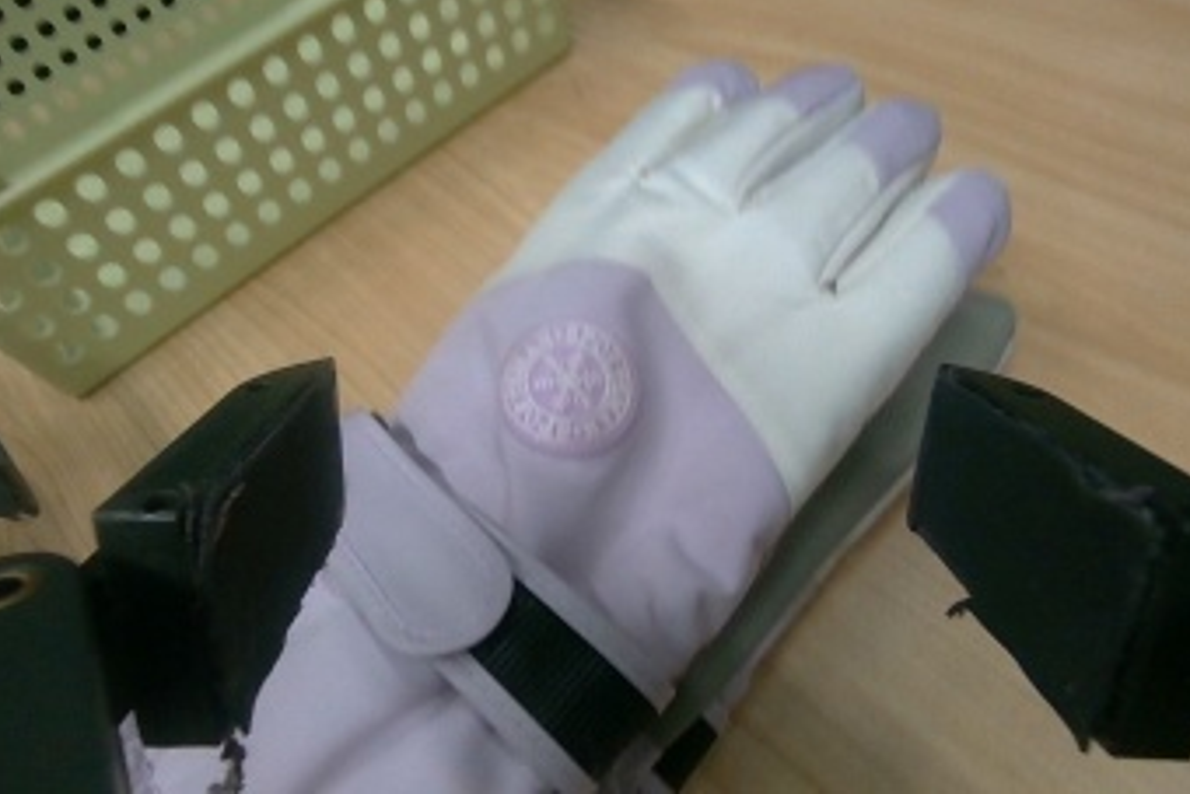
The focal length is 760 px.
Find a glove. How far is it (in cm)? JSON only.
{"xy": [659, 376], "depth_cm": 16.0}
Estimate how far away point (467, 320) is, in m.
0.186
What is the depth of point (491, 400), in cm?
16.4
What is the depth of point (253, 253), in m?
0.304
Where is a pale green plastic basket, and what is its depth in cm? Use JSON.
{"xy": [138, 194], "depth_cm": 26.0}
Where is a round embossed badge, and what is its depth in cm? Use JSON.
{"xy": [565, 372], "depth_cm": 15.5}
